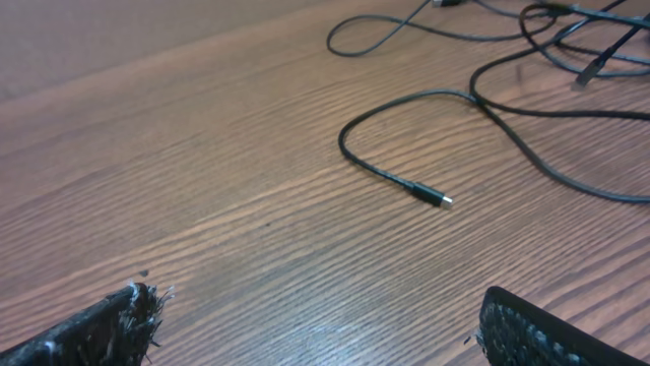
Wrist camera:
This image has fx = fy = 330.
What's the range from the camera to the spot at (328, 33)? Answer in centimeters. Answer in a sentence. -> It's 48.1 centimetres away.
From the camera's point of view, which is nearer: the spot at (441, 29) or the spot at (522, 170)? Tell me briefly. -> The spot at (522, 170), it seems.
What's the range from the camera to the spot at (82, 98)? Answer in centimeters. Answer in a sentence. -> I'd say 44.2 centimetres.
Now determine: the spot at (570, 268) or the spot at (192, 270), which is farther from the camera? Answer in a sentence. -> My answer is the spot at (192, 270).
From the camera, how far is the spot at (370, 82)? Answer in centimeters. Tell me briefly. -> 37.3 centimetres.
